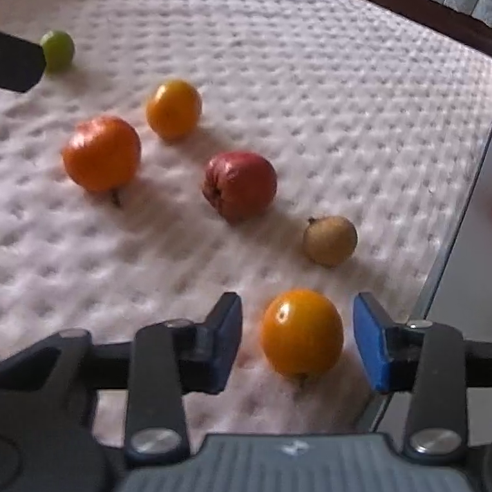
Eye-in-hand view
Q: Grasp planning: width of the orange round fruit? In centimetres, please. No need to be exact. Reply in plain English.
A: 3 cm wide.
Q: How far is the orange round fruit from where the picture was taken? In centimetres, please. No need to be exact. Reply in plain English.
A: About 17 cm.
